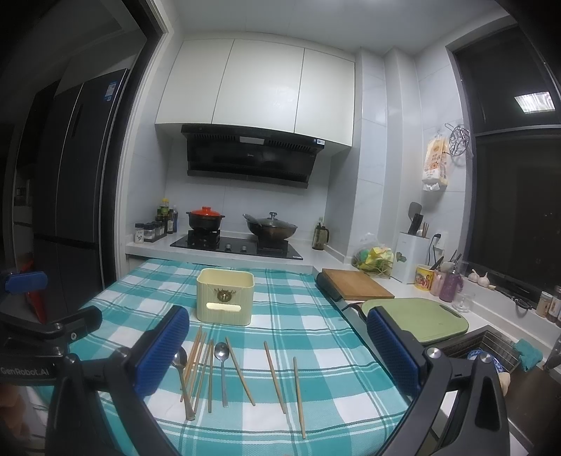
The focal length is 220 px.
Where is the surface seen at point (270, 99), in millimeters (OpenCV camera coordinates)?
(-37, -868, 1102)

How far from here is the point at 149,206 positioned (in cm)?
122.4

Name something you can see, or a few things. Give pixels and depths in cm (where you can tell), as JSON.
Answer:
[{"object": "chopsticks", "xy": [274, 377], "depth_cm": 39.2}, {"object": "sink", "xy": [487, 347]}]

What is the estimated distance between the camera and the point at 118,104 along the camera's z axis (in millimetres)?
737

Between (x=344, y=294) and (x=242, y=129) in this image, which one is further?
(x=242, y=129)

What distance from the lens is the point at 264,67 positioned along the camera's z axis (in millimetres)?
1047

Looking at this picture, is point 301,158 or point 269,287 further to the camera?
point 301,158

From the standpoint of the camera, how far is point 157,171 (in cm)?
125.3

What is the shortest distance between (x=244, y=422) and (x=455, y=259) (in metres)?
0.986

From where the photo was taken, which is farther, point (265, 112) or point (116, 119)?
point (265, 112)

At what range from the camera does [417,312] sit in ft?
1.921

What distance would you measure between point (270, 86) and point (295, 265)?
1.096m

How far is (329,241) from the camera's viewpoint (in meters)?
1.517

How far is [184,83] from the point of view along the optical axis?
1002 millimetres

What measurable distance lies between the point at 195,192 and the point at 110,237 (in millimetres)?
773

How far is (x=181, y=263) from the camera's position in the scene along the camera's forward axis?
100.4cm

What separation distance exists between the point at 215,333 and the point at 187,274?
1.452 feet

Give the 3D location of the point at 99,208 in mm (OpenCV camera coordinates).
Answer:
(-948, -184, 847)
